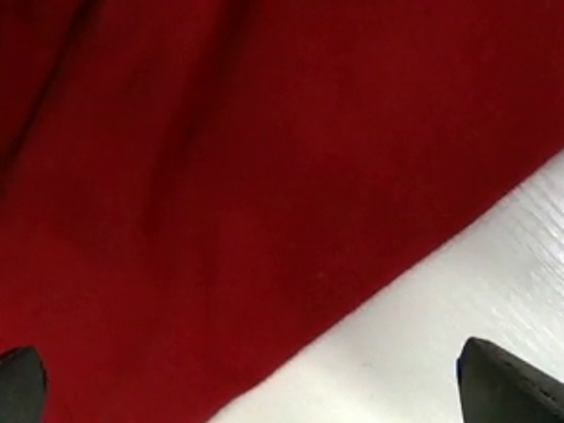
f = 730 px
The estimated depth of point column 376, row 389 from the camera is 9.2in.
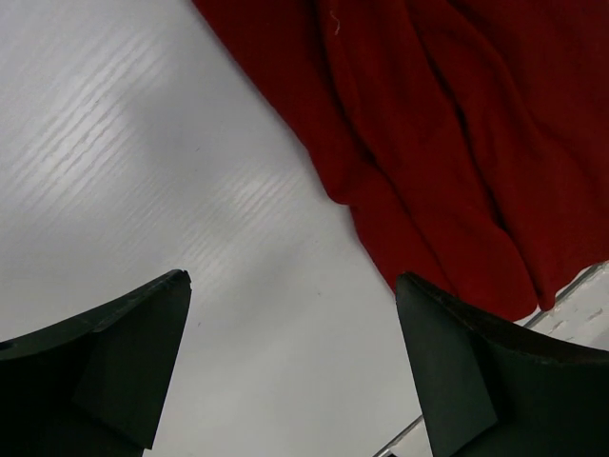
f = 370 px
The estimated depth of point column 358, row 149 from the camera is 8.3in.
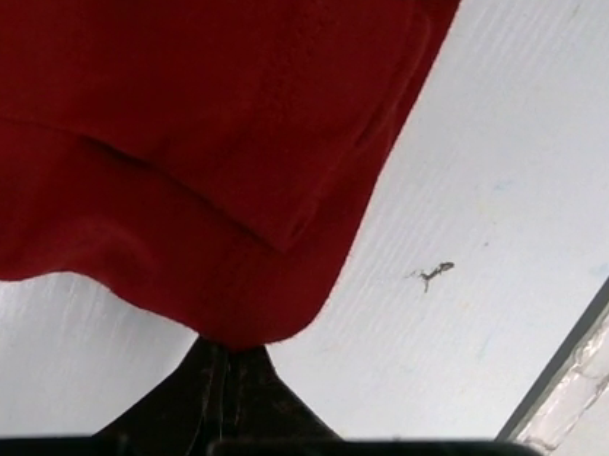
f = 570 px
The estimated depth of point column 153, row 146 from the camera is 5.2in.
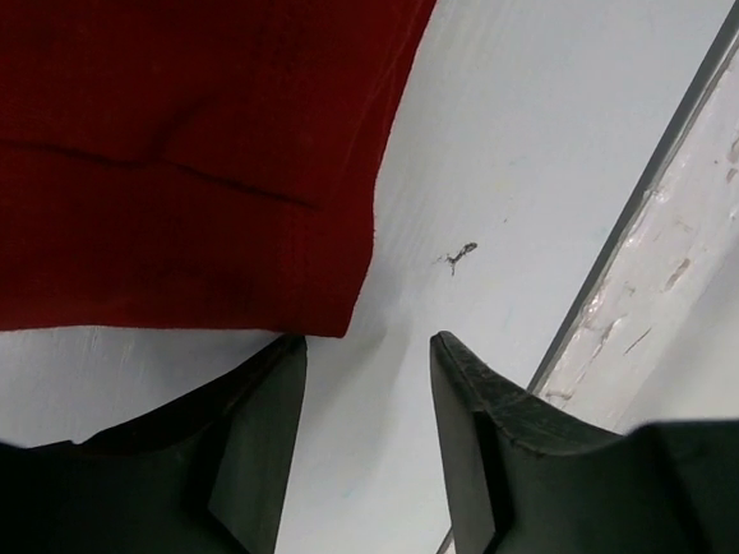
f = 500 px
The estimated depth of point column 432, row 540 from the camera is 9.7in.
